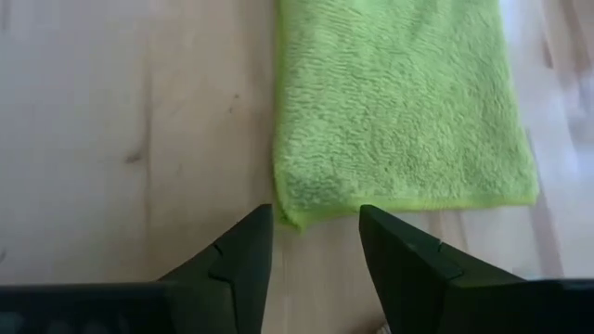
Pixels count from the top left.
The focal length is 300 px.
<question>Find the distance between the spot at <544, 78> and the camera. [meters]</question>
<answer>0.202</answer>
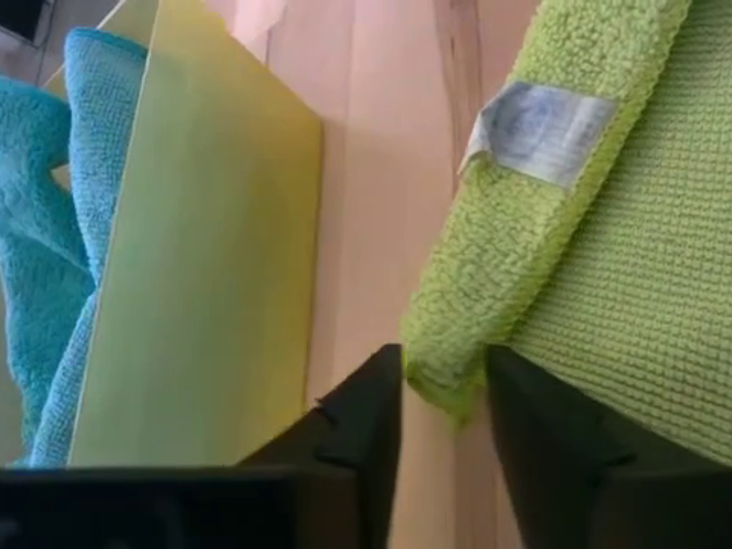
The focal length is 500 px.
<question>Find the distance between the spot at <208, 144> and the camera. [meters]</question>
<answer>0.149</answer>
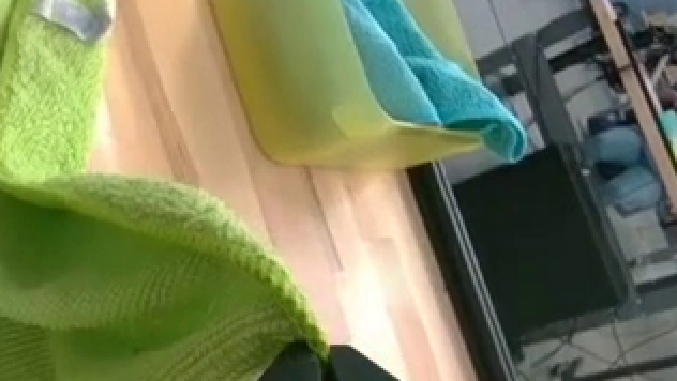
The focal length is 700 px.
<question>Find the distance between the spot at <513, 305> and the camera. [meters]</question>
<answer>2.549</answer>
